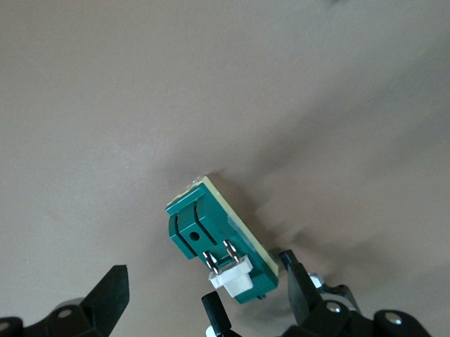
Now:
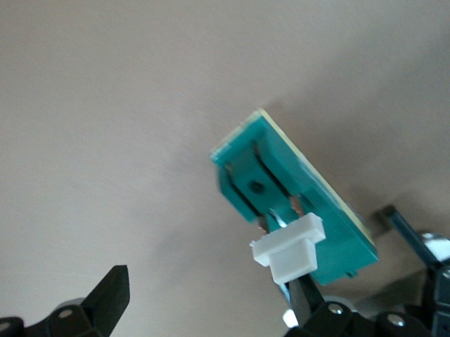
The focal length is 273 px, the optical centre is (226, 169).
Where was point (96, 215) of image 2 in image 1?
[71, 241]
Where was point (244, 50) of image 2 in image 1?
[195, 135]
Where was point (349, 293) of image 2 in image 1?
[265, 311]
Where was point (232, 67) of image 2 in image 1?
[186, 145]
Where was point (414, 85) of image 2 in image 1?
[304, 172]
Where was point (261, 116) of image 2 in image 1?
[203, 184]
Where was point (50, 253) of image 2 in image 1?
[23, 271]
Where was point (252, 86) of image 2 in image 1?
[200, 159]
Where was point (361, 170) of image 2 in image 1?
[272, 224]
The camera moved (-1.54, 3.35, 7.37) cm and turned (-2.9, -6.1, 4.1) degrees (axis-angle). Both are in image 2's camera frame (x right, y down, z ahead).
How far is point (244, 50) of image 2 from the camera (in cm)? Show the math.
Same point in image 1: (195, 135)
Lens distortion: small
Without the rotation = (195, 135) rotated by (2.9, 6.1, -4.1) degrees = (221, 122)
Parallax in y = 122 − 50 = 72 px
Pixels from centre = 122 − 169 = -47 px
Depth = (focal length × move down − pixels from centre × move ahead) / parallax = (273 × 3.35 − (-47) × 7.37) / 72 = (914.55 − (-346.39)) / 72 = 1260.94 / 72 = 17.5 cm
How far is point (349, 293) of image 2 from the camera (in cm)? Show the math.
Same point in image 1: (265, 311)
Lens distortion: small
Without the rotation = (265, 311) rotated by (2.9, 6.1, -4.1) degrees = (304, 293)
Parallax in x = 304 − 349 = -45 px
Pixels from centre = 304 − 226 = 78 px
Depth = (focal length × move right − pixels from centre × move ahead) / parallax = (273 × (-1.54) − 78 × 7.37) / (-45) = (-420.42 − 574.86) / (-45) = -995.28 / (-45) = 22.1 cm
